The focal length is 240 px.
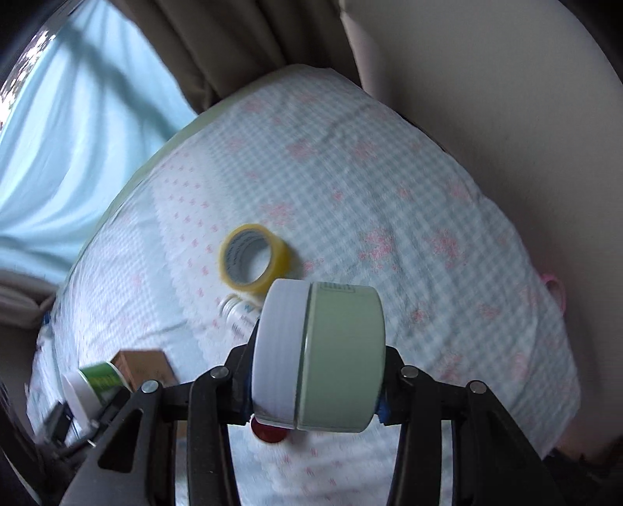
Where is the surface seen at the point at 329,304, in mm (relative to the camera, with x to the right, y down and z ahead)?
(7, 15, 91)

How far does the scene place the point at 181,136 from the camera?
0.511 m

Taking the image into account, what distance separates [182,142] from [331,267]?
519 mm

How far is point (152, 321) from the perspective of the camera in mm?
407

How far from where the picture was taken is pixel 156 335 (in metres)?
0.399

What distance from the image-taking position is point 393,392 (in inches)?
2.82

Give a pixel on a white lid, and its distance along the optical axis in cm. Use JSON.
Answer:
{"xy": [280, 354], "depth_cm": 7.7}

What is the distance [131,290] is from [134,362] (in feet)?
0.787

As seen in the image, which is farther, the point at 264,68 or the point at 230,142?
the point at 264,68

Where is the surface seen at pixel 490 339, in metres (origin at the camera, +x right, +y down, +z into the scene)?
(0.247, 0.102, 0.251)

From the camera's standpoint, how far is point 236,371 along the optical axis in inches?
3.13

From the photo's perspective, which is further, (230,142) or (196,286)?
(230,142)

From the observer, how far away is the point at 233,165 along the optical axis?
16.87 inches

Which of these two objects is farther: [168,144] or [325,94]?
[168,144]

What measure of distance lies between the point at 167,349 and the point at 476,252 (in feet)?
1.839

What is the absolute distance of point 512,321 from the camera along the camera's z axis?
244mm

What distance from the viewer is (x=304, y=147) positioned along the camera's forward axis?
0.393 m
